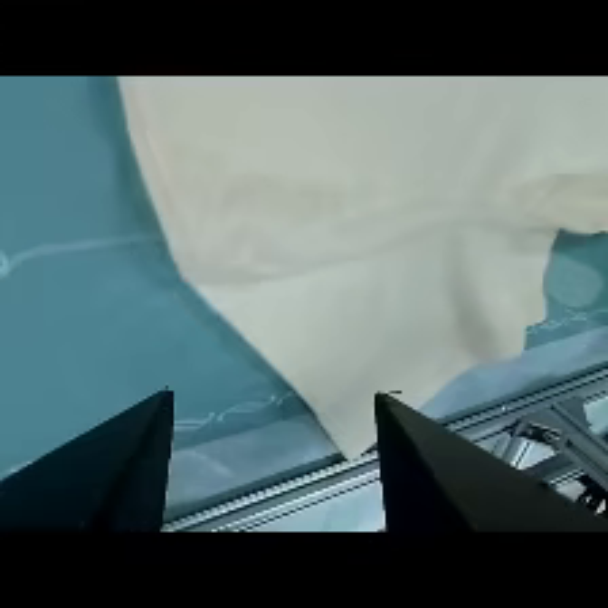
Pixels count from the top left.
the surface at (248, 128)-the surface at (188, 481) closer to camera = surface at (248, 128)
the surface at (85, 126)-the surface at (156, 310) closer to camera = surface at (85, 126)
the surface at (153, 177)-the surface at (593, 232) closer to camera = surface at (153, 177)
lens-to-surface at (226, 240) distance (m) = 0.276
est. distance the surface at (153, 177) to the surface at (85, 126) (m) = 0.032
distance between the surface at (188, 481) and the surface at (248, 128) (m) = 0.195
